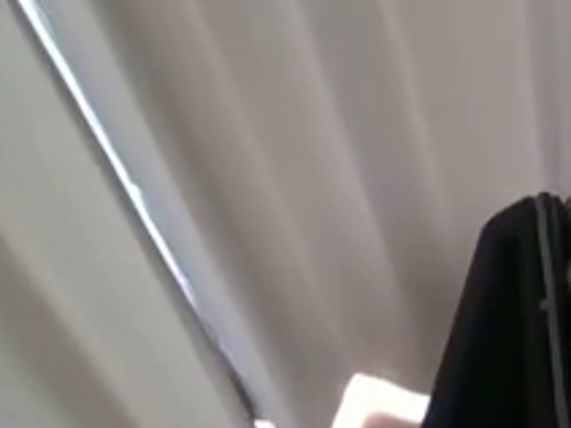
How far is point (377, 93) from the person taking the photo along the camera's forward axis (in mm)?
858

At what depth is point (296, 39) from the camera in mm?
771

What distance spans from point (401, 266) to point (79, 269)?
328 millimetres

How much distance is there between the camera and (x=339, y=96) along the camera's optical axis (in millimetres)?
820

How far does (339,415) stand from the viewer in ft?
3.753

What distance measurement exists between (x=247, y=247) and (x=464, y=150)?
245 millimetres

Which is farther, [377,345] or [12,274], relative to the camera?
[377,345]

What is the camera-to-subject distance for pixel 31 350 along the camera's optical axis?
0.969 meters

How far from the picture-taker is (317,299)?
1.021 meters

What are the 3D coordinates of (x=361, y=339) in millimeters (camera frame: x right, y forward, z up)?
(92, 1074, -151)

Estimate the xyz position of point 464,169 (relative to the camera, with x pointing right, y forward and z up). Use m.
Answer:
(0.191, 0.947, 0.050)

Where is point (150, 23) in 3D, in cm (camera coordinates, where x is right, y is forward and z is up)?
(-10.3, 77.1, 15.4)

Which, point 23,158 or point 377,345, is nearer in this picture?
point 23,158

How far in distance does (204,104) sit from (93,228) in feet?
0.494

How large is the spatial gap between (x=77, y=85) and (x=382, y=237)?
34.7cm

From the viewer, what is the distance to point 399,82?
2.852 ft

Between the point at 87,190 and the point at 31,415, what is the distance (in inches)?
12.17

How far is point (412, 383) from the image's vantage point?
112.6 centimetres

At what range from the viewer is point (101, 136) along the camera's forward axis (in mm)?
785

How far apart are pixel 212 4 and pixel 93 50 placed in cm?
11.5

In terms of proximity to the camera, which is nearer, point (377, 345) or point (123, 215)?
point (123, 215)
